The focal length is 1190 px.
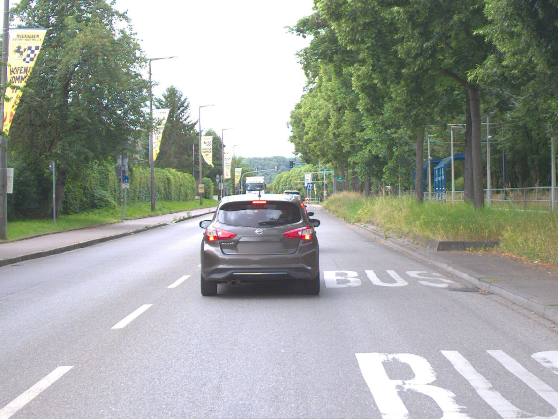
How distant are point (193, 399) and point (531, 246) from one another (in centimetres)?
1771

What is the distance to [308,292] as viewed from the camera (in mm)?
18295

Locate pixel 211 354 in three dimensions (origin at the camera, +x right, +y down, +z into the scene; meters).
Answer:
(-0.64, 1.36, 11.35)

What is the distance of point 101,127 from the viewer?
57.9m

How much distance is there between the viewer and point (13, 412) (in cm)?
848

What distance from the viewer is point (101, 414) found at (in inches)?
329

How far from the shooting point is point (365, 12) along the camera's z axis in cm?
2621

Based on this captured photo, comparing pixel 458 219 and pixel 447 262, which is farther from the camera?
pixel 458 219

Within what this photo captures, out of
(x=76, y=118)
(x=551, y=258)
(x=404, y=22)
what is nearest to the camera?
(x=551, y=258)

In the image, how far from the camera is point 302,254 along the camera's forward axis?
55.1 feet

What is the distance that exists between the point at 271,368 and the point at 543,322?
4896mm

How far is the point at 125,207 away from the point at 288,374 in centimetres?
6281

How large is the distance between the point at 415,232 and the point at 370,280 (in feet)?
54.0

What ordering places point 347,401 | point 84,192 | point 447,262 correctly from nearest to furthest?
point 347,401
point 447,262
point 84,192

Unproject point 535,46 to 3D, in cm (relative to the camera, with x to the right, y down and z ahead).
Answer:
(483, -303, 2244)

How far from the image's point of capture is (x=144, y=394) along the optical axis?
9.13m

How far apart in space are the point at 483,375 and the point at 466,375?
0.15m

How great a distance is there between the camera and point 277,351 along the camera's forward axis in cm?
1159

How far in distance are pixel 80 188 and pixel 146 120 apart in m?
14.2

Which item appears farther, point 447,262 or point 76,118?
point 76,118

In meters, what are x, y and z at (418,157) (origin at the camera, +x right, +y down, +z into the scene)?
(6.69, -2.48, 57.34)

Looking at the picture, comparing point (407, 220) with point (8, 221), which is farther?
point (8, 221)

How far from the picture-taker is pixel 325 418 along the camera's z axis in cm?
823
